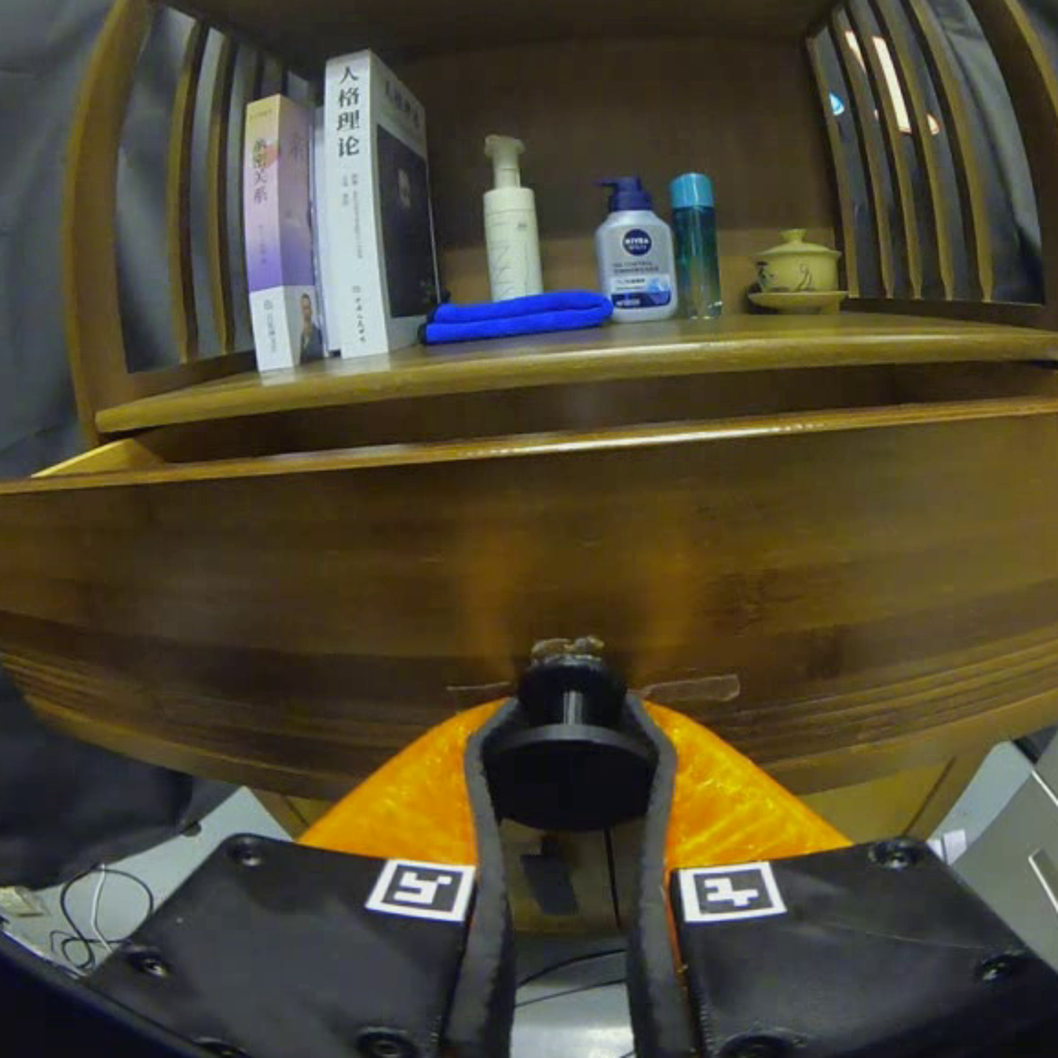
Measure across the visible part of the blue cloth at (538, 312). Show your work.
Physical size ≈ 13.5 cm
Edge pixels: (426, 325), (609, 305)
Size in the image = √((609 − 426)² + (325 − 305)²) = 184 px
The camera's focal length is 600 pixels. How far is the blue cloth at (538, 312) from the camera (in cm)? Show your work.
Distance from the camera = focal length × physical size / size in the image = 600 × 13.5 / 184 = 44.0 cm
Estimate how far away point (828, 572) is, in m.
0.14
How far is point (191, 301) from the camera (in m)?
0.34
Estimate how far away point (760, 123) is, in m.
0.50
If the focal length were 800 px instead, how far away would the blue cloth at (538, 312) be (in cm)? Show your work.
Distance from the camera = focal length × physical size / size in the image = 800 × 13.5 / 184 = 58.7 cm
